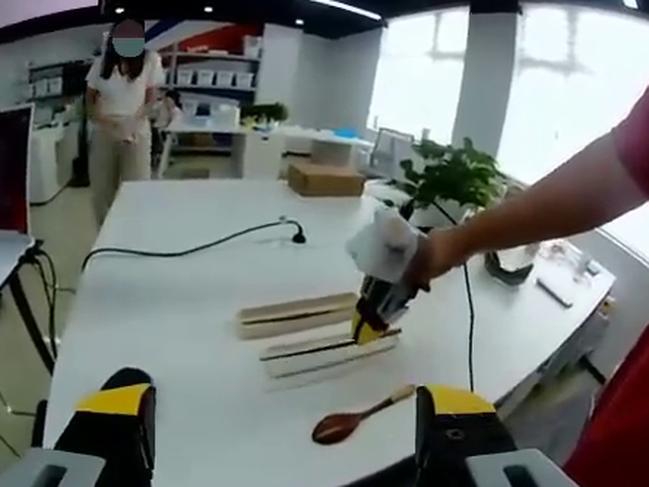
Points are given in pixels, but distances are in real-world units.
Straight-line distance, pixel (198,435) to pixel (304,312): 29.2 cm.
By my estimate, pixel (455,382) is 45.3 cm from the camera.
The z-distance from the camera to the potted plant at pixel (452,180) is 108.7 cm.
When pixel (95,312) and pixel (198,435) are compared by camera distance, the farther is pixel (95,312).
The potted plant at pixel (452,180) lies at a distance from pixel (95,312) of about 116.2 cm.
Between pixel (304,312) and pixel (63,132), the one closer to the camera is pixel (304,312).
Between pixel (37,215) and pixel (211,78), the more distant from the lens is pixel (211,78).
